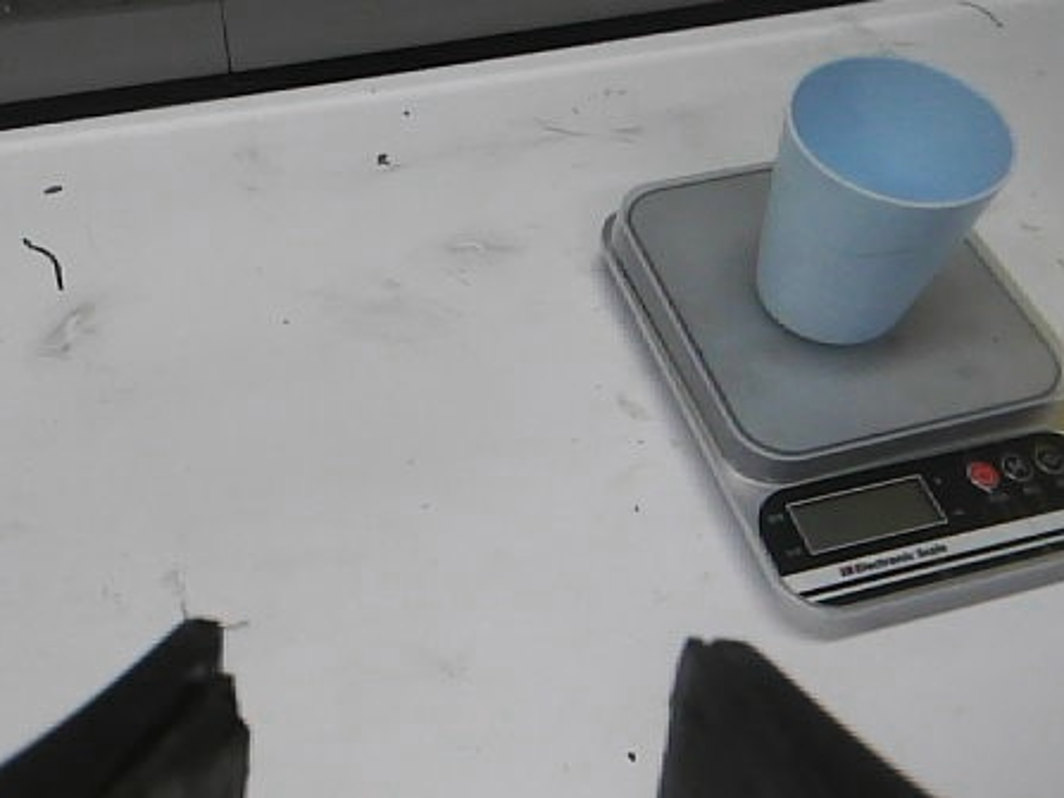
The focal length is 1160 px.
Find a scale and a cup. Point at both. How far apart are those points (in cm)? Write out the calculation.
Scale: pixel (908, 472), depth ~ 42.7 cm
Cup: pixel (896, 151), depth ~ 42.7 cm
Difference across the image ~ 11.7 cm
Depth difference = 42.7 - 42.7 = 0.0 cm
Straight-line distance = sqrt(difference across the image**2 + depth difference**2) = sqrt(11.7**2 + 0.0**2) = 11.7 cm
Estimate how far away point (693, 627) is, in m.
0.410
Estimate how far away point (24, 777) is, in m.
0.085
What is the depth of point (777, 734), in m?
0.096
